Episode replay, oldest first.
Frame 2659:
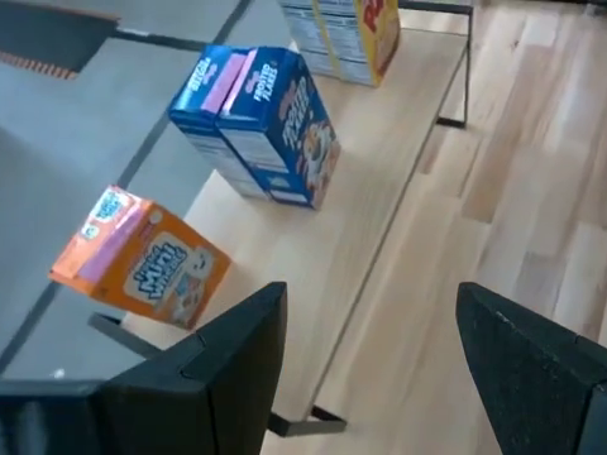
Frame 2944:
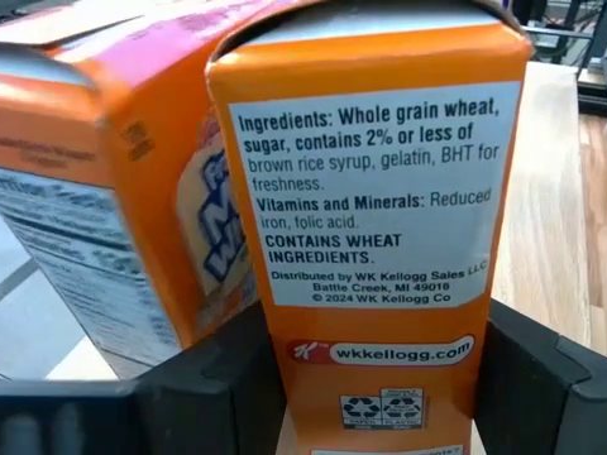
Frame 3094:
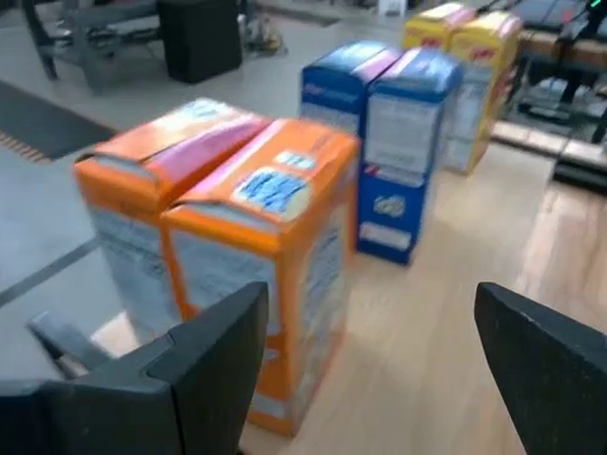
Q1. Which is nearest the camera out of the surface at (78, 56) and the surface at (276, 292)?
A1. the surface at (276, 292)

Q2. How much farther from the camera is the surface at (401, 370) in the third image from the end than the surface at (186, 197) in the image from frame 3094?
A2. 0.296 metres

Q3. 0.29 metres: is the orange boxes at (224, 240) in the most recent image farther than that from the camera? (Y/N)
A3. N

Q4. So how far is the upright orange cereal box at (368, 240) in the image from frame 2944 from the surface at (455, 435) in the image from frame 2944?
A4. 0.052 metres

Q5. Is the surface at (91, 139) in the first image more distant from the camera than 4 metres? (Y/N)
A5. N

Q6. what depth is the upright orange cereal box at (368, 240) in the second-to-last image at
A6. 0.062 metres

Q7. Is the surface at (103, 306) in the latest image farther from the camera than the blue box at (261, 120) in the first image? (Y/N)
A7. Y

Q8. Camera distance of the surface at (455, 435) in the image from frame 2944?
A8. 0.083 metres

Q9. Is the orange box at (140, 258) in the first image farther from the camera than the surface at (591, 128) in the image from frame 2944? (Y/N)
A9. N

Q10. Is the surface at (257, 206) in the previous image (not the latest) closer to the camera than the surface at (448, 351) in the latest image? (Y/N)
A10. Y

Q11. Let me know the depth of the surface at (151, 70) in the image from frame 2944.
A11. 0.071 metres

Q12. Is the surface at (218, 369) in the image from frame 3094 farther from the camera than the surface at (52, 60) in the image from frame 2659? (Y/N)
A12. N

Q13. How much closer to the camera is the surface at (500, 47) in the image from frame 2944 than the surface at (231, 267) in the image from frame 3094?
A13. 0.089 metres

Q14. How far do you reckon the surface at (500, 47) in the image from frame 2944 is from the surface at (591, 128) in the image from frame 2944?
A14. 0.643 metres

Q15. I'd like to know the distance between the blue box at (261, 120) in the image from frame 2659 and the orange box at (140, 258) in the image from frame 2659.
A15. 0.122 metres

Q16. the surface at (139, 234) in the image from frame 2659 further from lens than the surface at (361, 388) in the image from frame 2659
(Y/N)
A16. N

